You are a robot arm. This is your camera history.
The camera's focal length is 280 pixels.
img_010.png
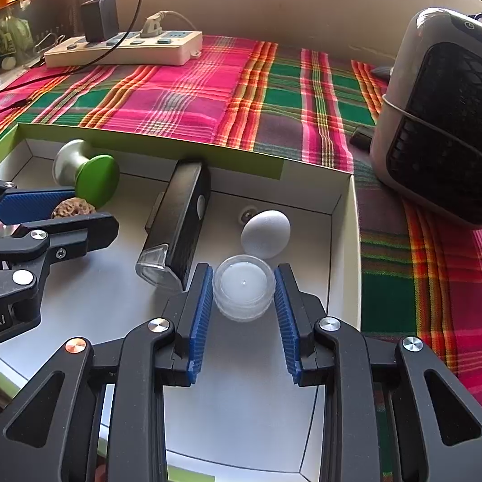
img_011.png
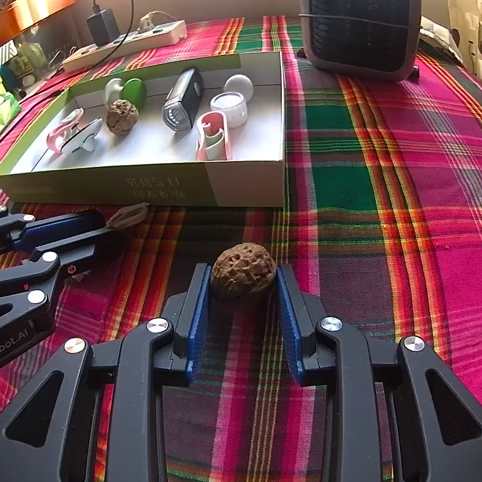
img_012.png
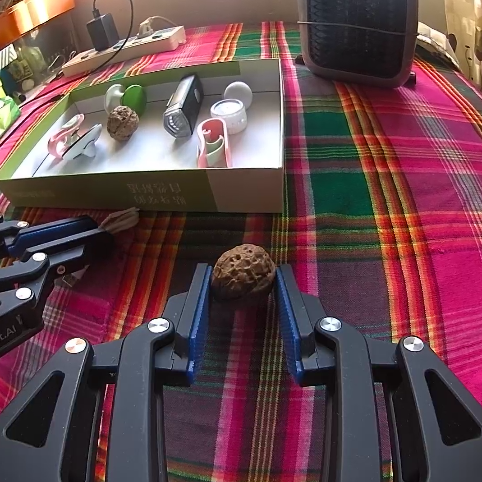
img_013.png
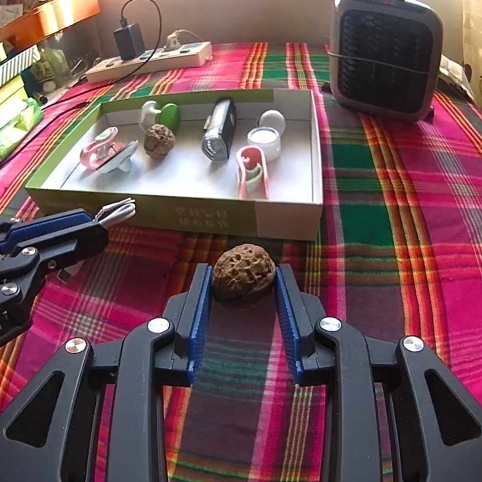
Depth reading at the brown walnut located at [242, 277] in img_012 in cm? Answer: 10.6
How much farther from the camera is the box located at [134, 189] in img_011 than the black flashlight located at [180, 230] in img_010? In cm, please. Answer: 3.7
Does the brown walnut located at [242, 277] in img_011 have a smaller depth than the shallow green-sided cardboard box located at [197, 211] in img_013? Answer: Yes.
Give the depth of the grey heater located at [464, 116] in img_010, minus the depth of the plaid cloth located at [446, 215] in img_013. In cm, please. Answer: -5.8
